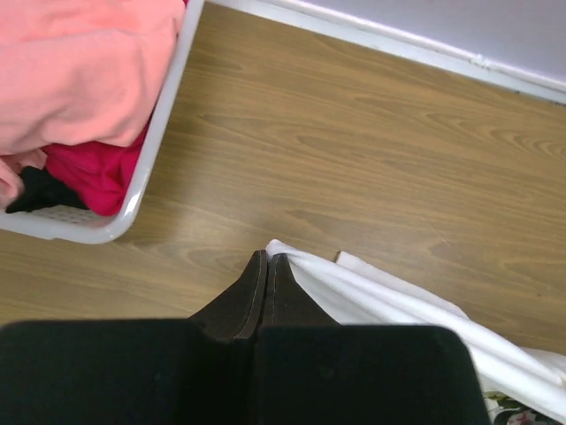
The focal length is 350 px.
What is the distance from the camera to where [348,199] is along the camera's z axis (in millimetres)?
435

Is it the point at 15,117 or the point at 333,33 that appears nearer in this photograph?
the point at 15,117

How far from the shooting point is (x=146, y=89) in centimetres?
30.3

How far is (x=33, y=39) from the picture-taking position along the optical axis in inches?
10.88

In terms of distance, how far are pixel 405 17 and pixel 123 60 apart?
34.5 cm

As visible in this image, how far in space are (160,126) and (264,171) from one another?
146 millimetres

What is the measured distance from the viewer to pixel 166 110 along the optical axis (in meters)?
0.314

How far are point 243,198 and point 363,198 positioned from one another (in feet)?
0.494

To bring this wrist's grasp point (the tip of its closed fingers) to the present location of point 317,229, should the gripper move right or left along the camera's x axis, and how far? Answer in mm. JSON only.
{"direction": "right", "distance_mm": 47}

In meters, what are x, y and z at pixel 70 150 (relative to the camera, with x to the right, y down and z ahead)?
(-0.197, -0.060, 0.315)

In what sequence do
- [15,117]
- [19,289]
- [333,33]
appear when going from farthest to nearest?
[333,33] → [19,289] → [15,117]

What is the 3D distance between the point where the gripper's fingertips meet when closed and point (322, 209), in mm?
288

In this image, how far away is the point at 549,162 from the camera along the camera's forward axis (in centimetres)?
46.8

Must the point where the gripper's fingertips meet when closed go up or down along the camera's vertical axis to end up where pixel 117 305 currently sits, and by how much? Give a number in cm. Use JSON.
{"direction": "down", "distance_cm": 8.4}

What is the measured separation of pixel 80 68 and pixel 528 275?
1.819 feet

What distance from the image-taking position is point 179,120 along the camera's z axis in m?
0.419

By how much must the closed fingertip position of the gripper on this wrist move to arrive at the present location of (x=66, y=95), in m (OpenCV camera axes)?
(-0.166, -0.115, 0.121)

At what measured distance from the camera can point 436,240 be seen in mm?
445

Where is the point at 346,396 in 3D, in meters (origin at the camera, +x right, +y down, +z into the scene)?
(0.005, 0.016, 0.030)

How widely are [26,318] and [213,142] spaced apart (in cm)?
29.3

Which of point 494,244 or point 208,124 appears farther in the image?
point 494,244

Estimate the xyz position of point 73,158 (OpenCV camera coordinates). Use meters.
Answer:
(-0.195, -0.054, 0.317)

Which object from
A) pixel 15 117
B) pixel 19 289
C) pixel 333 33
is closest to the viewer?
pixel 15 117

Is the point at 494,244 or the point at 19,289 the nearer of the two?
the point at 19,289

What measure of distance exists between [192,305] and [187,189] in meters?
0.138

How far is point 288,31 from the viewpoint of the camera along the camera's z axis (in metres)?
0.440

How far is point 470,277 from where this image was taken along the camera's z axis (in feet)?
1.465
